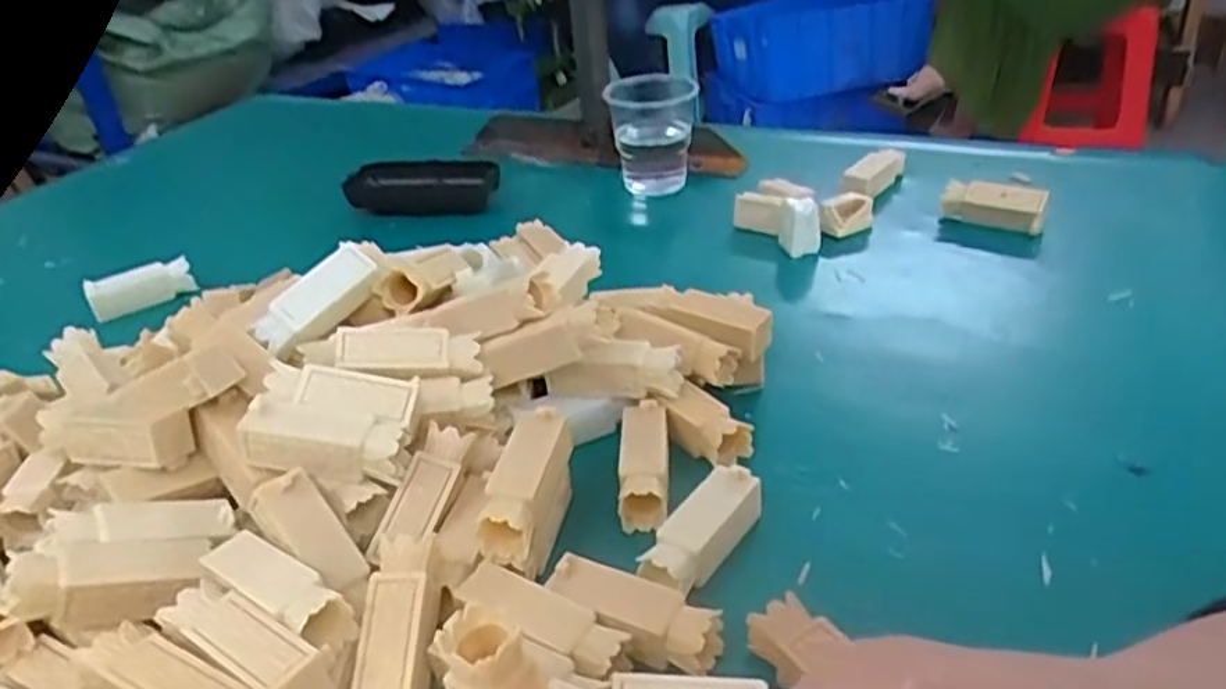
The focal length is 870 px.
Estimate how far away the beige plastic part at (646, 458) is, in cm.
36.9
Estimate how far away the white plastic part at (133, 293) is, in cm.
54.4
